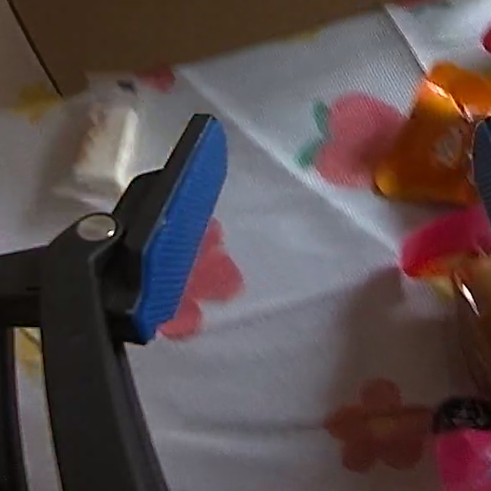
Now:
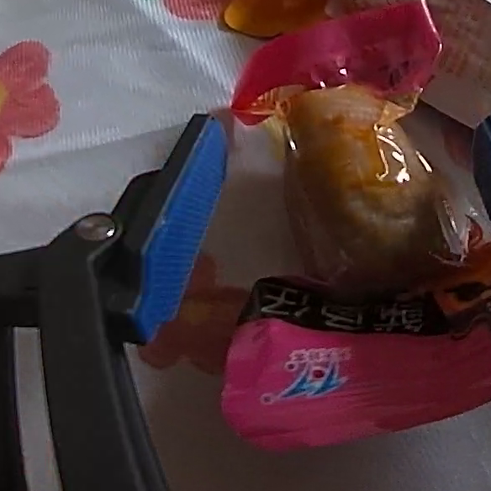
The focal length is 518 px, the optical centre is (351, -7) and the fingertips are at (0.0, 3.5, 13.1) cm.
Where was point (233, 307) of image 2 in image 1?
[417, 420]
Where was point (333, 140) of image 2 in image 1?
out of view
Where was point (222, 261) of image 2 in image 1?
[402, 385]
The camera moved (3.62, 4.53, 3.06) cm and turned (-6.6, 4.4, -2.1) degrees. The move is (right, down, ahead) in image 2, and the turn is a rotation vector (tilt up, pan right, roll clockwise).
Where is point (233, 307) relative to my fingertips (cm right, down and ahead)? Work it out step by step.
Match in image 1: (417, 420)
Lens distortion: too large to triangulate
Depth by eye ~ 11.2 cm
Right of the camera ~ -3.0 cm
Down from the camera ~ 8.0 cm
From the fingertips = (right, down, depth) - fingertips = (-3.0, 8.0, 11.2) - (0.0, 3.5, 13.1) = (-3.0, 4.5, -1.9) cm
Is that point where the fingertips would close? no
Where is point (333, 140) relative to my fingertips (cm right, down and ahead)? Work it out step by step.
Match in image 1: out of view, so can't triangulate
Depth by eye ~ 11.4 cm
Right of the camera = (x - centre x) * depth / focal length = (333 - 351) * 11.4 / 518 = -0.4 cm
Down from the camera = (y - centre y) * depth / focal length = (140 - (-7)) * 11.4 / 518 = 3.2 cm
From the fingertips = (right, down, depth) - fingertips = (-0.4, 3.2, 11.4) - (0.0, 3.5, 13.1) = (-0.4, -0.3, -1.7) cm
Is that point where the fingertips would close? yes
